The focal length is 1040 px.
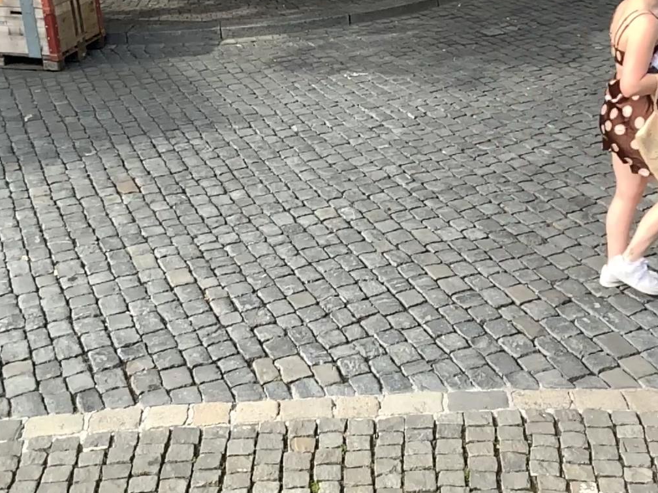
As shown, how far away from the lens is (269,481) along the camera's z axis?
390cm

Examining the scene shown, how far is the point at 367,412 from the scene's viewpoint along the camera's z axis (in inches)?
169

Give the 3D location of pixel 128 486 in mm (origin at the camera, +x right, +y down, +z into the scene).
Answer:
(-745, 887, 3934)

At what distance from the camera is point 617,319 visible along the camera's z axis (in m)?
4.88

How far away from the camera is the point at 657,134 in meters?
4.49

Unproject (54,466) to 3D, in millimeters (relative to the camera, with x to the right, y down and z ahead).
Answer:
(-1058, 847, 4090)

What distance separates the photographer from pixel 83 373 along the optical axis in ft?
15.3

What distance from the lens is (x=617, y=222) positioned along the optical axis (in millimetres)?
4889

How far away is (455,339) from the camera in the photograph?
478 cm

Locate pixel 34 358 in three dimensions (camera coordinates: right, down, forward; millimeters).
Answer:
(-1330, 507, 4771)

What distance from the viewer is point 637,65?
433 centimetres

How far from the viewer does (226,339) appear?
485 cm
